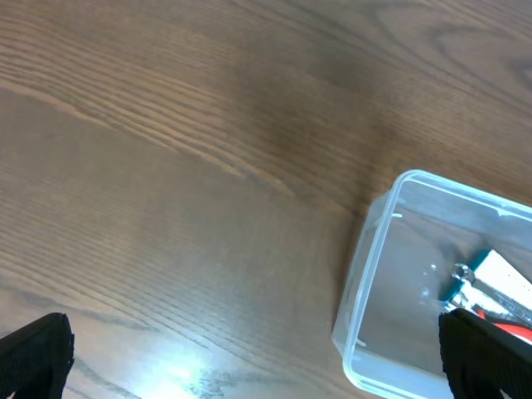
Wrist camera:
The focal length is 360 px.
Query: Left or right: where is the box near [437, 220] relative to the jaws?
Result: Right!
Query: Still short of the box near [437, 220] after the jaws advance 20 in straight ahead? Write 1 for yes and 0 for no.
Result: 0
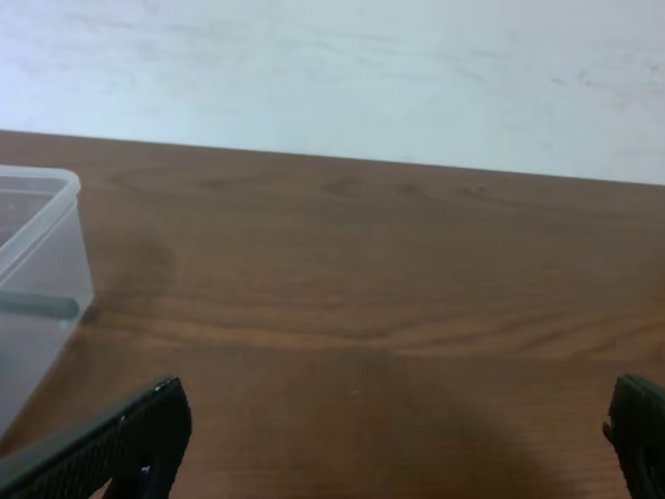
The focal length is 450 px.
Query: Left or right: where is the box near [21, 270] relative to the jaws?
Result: Left!
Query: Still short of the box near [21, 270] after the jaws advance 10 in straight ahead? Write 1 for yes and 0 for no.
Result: 0
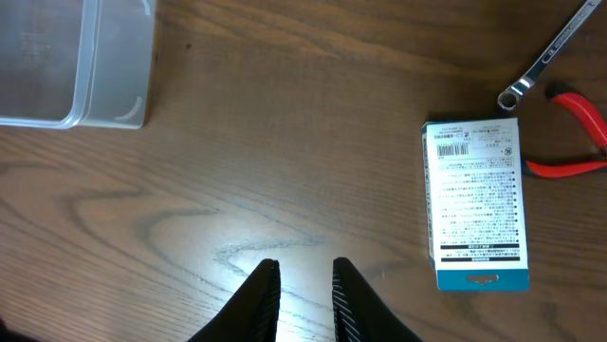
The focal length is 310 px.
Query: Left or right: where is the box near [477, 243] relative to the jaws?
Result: Right!
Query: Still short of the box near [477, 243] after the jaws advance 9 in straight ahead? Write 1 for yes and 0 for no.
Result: 0
